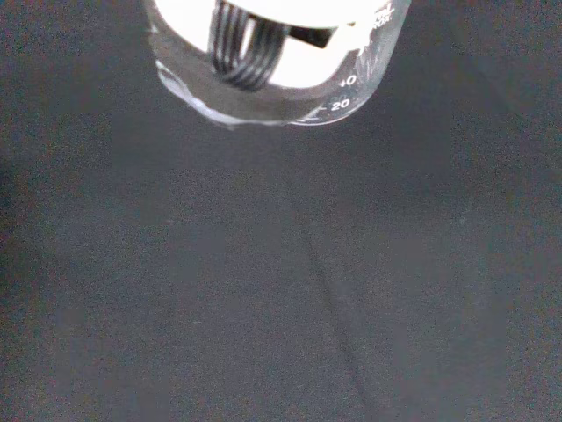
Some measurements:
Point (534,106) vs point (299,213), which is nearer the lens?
Looks like point (299,213).
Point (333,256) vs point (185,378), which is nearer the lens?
Looks like point (185,378).
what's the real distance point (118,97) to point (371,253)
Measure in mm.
My estimate is 231 mm.
